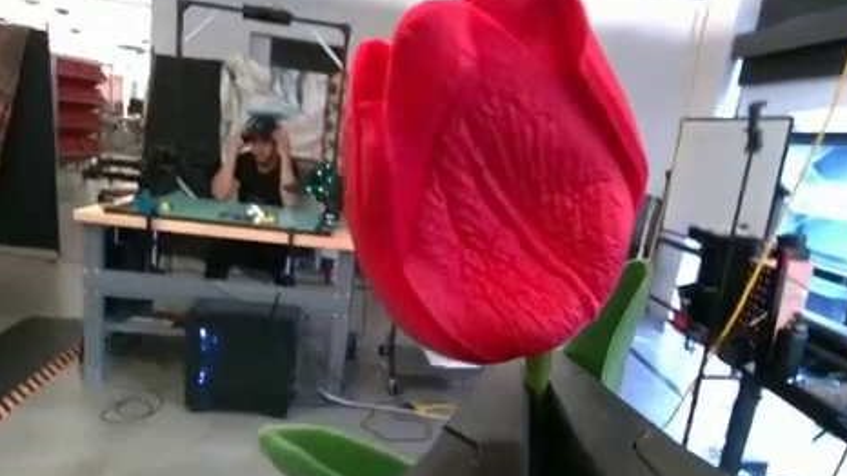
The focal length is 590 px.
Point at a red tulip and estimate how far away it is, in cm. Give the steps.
Pixel: (495, 166)
Opposite edges: (353, 231), (625, 105)
Span in the image = √((625 − 353)² + (231 − 105)²) = 300 px
Physical span ≈ 4.2 cm
Distance = focal length × physical span ÷ span in the image = 590 × 4.2 ÷ 300 = 8.3 cm
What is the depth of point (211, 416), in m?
2.58
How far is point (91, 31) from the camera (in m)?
4.23
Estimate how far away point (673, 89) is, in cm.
437.7
